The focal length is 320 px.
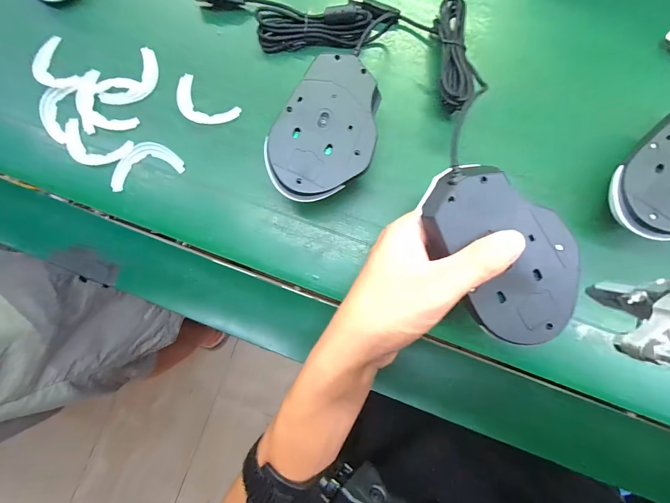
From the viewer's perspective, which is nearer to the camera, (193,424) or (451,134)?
(451,134)

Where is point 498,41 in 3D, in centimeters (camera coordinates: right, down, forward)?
(14.9, -19.3, 29.3)

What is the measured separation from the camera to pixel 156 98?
30.1 centimetres

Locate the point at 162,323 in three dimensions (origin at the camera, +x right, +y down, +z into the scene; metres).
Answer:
(-0.303, 0.126, 0.562)

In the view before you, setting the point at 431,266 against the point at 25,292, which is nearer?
the point at 431,266

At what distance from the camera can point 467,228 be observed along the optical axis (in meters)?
0.190

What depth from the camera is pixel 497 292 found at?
0.196 metres

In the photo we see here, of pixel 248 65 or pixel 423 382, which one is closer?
pixel 423 382

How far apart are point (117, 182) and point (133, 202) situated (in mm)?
23

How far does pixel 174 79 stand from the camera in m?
0.302

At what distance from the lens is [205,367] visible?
1.148m

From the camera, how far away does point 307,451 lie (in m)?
0.217

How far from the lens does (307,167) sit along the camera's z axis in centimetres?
23.6

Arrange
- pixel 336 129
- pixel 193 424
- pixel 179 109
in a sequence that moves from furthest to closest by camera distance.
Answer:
pixel 193 424, pixel 179 109, pixel 336 129

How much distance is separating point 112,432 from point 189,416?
253 mm

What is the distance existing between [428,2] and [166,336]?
23.98 inches

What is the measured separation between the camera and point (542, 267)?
0.644ft

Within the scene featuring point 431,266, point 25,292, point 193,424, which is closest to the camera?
point 431,266

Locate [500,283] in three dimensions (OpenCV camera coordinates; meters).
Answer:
(0.101, 0.020, 0.196)

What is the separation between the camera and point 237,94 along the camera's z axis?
0.299 m

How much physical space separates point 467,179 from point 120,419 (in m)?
1.402

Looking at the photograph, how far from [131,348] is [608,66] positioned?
0.687m

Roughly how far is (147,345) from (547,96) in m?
0.636
